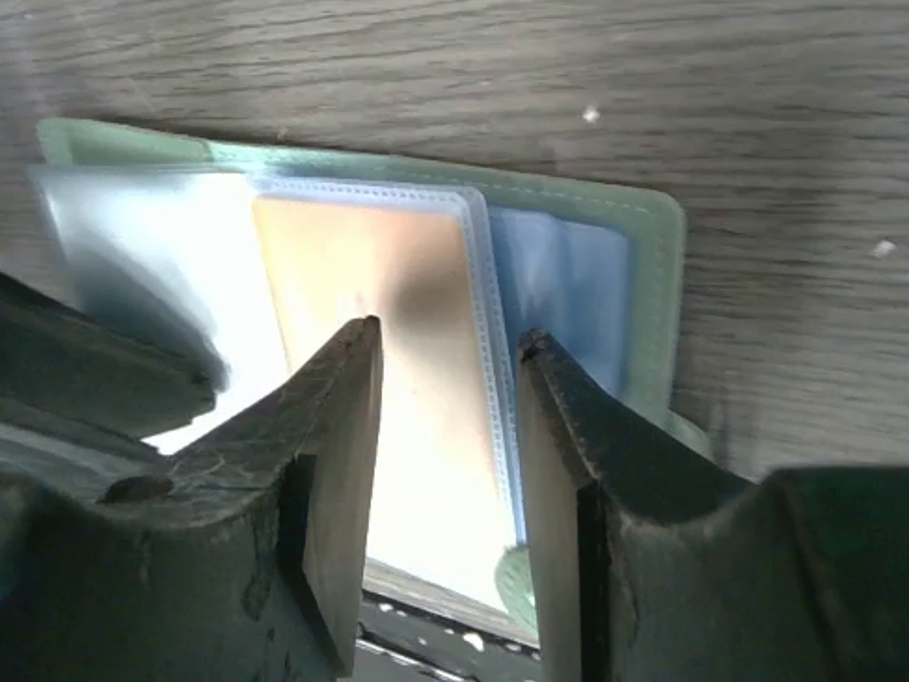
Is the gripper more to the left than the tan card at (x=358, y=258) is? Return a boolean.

false

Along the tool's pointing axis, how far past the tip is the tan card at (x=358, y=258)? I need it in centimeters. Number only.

2.0

